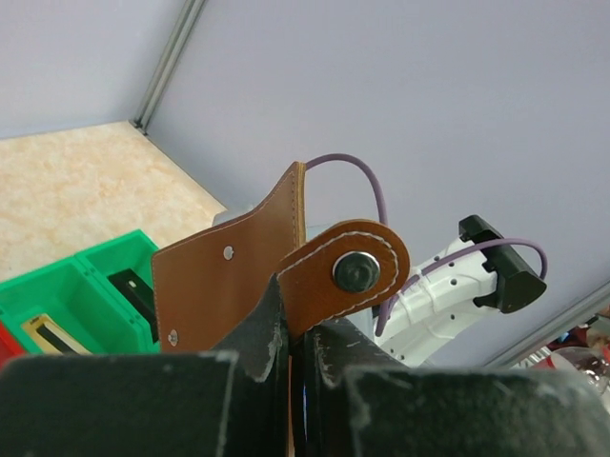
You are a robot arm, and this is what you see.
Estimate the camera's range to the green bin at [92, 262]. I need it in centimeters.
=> 57.7 cm.
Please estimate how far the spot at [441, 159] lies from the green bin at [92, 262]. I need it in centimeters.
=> 64.8 cm.
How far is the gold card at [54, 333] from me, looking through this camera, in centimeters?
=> 52.2 cm.
